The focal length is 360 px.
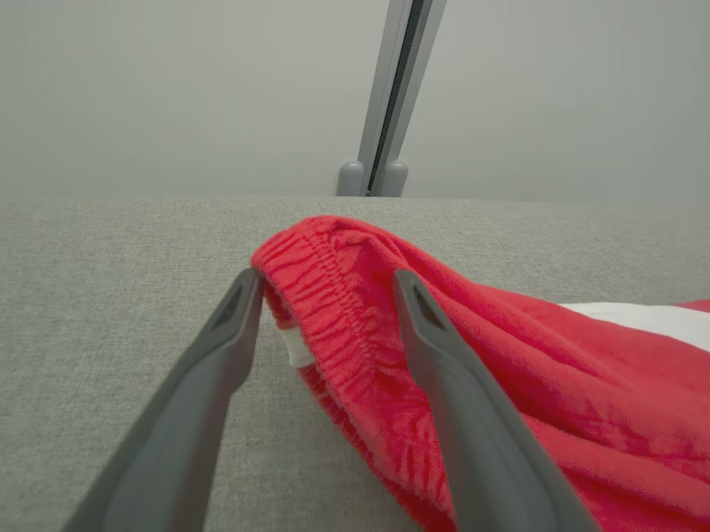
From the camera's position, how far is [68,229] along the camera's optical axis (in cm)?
22.4

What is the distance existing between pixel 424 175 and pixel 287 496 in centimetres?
56.6

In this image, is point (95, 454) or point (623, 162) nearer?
point (95, 454)

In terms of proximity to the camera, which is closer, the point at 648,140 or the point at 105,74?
the point at 105,74

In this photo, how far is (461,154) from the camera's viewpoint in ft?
1.982

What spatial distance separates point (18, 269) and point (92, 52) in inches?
13.52

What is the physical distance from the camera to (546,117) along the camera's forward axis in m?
0.577

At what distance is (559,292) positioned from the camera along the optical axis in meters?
0.238

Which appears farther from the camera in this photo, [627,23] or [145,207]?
[627,23]

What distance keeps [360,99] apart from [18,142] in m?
0.466

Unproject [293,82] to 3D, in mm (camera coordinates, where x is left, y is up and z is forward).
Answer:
(81, 242, 463)

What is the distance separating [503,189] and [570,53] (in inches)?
9.18

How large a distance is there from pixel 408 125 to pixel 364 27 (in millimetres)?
158

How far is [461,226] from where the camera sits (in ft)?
0.929

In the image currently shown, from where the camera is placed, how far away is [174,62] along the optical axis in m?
0.419

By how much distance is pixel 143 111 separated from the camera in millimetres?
452

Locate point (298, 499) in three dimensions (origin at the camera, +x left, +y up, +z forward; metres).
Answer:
(0.021, -0.087, 0.135)

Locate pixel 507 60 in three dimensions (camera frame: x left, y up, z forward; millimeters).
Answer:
(-215, 290, 503)

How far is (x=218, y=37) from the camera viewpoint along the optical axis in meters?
0.410

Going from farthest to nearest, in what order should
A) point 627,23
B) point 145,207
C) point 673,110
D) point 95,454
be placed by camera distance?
point 673,110, point 627,23, point 145,207, point 95,454

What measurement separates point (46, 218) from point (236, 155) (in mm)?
320

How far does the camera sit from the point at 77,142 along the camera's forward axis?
1.518 feet

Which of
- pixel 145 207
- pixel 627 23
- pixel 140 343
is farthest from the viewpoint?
pixel 627 23
